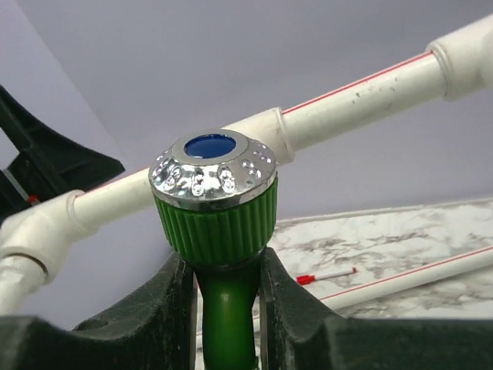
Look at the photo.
The Euclidean distance from the gripper fingertips to the white red-striped pipe located at [363, 84] is 121 mm.
The left-right offset of the white tee fitting located at [269, 129] with respect to the end effector is 21 mm to the right.
